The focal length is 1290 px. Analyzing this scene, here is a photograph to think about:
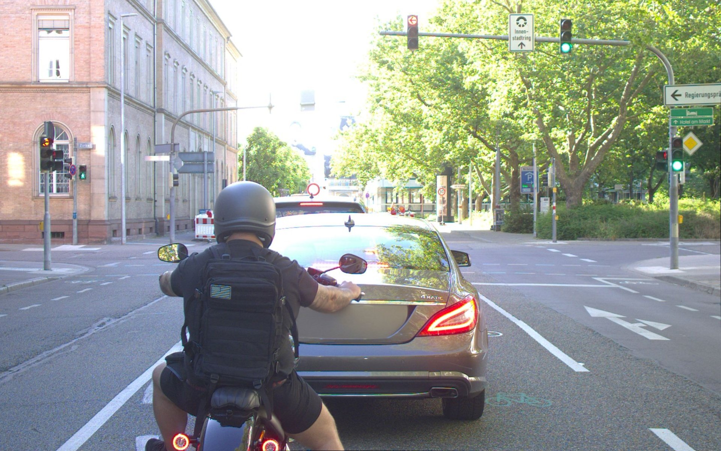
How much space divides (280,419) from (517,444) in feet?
11.4

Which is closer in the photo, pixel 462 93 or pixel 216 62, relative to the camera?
pixel 462 93

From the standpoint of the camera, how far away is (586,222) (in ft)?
180

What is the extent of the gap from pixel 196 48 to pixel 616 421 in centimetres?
6171

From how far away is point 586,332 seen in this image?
50.9 feet

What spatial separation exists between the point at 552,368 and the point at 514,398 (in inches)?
70.7

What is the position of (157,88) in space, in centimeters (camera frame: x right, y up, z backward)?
(-906, 594, -5810)

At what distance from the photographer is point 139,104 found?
53.5 meters

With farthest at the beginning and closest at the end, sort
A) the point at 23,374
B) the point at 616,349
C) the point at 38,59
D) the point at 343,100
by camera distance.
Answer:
the point at 343,100 > the point at 38,59 > the point at 616,349 > the point at 23,374

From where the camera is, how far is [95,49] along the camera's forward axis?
48307 millimetres

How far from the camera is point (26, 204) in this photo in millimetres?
48410

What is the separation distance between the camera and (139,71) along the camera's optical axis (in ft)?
177

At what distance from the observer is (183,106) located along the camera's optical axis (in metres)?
64.0

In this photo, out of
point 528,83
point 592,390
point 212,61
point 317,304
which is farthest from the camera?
point 212,61

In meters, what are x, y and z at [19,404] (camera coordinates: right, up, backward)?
(-2.62, -1.41, -9.95)

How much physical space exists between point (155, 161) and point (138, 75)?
16.7 ft

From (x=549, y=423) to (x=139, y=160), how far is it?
151 ft

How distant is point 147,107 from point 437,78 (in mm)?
24654

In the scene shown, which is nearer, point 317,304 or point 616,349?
point 317,304

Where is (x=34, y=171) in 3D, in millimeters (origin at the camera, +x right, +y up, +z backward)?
(-12148, 1846, -48358)

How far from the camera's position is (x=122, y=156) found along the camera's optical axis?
50.7 meters

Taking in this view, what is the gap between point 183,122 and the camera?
210 ft
